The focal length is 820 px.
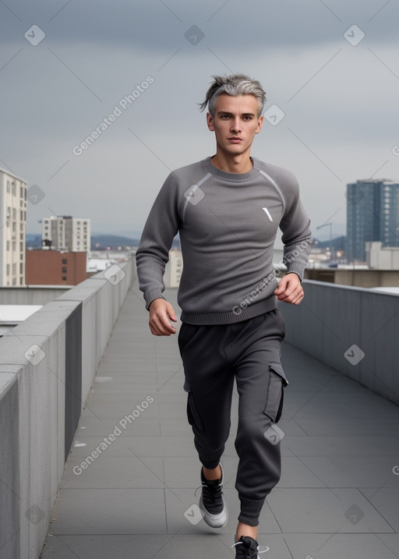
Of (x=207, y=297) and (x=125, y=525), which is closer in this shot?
(x=207, y=297)

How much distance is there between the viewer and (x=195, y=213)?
317 centimetres

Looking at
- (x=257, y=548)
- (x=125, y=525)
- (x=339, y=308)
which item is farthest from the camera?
(x=339, y=308)

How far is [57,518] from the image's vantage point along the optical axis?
3857 mm

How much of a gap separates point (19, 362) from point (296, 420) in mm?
3778

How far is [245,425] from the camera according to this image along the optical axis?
3064 mm

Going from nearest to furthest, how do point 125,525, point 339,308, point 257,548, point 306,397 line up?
point 257,548
point 125,525
point 306,397
point 339,308

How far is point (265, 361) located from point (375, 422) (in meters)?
3.40

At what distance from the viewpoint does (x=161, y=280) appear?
336 centimetres

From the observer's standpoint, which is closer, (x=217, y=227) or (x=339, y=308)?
(x=217, y=227)

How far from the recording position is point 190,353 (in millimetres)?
3254

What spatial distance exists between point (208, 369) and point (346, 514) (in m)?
1.27

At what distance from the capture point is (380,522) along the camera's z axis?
3830mm

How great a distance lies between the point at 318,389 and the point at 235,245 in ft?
16.1

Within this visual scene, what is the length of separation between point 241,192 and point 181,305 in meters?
0.52

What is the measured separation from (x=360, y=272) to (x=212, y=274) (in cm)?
2162

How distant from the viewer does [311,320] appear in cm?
1055

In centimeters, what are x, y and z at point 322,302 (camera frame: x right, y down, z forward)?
(149, 28, 998)

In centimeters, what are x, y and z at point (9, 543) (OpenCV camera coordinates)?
(-59, 82, 256)

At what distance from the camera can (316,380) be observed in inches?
330

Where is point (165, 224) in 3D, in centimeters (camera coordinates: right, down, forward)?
(-14, -22, 328)

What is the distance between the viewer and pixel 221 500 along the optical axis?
3652mm
